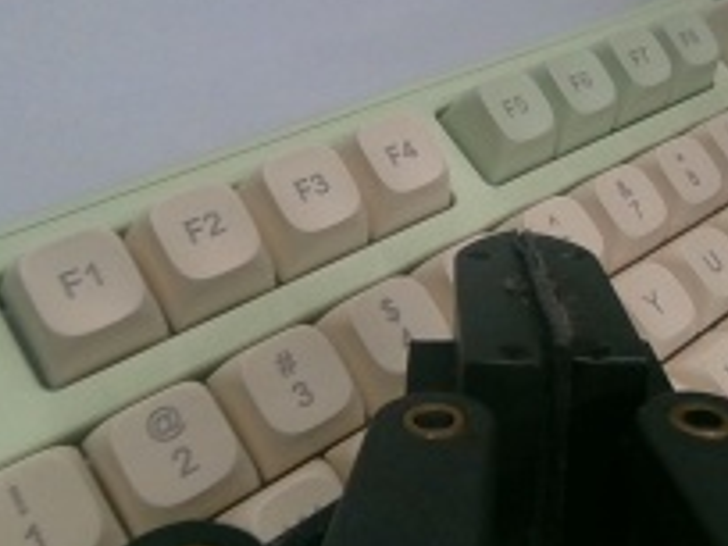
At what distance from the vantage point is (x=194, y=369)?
11.7cm

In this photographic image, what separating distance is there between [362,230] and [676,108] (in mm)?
88

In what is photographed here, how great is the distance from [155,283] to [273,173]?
0.026 metres

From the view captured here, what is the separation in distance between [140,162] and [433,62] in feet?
0.275

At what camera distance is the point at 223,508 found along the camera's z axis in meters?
0.107

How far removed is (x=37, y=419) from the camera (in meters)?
0.110

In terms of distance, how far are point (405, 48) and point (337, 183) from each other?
96 mm

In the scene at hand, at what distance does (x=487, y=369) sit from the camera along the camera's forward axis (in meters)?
0.076

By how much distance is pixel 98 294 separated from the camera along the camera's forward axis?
11.1 centimetres

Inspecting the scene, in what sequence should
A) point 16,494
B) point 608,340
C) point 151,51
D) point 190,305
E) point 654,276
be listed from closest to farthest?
1. point 608,340
2. point 16,494
3. point 190,305
4. point 654,276
5. point 151,51

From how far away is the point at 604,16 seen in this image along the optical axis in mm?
240

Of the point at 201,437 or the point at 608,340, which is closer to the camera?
the point at 608,340

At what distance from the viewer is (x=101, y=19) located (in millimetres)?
195

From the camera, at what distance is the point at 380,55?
0.209 metres

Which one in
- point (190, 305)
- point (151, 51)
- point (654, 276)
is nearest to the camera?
point (190, 305)

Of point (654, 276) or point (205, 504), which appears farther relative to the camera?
point (654, 276)

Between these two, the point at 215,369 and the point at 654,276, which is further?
the point at 654,276

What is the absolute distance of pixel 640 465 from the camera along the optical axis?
0.069 meters

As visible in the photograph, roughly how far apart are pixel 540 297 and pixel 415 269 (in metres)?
0.043

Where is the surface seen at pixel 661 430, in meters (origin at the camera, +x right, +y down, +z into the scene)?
(0.027, 0.014, 0.068)

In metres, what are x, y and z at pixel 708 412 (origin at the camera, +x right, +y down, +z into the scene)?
(0.032, 0.013, 0.070)

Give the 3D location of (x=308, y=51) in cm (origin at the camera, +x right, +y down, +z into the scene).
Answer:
(-1.4, -5.7, 20.3)
